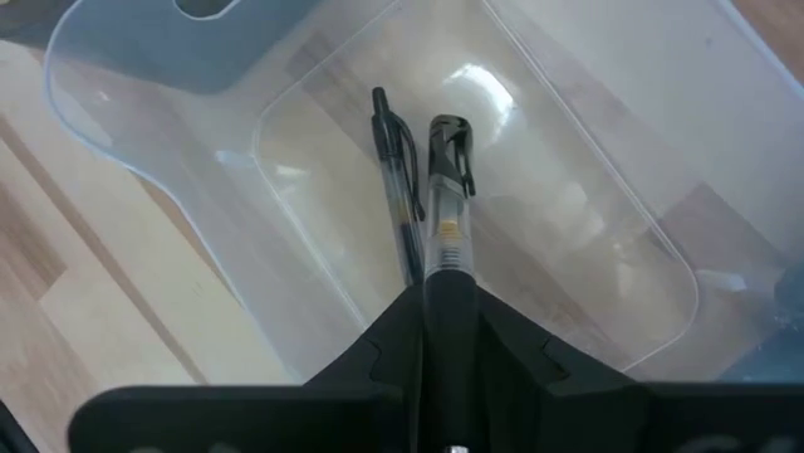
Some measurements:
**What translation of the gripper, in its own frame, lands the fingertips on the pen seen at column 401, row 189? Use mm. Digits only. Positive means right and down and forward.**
[-11, -11, 67]

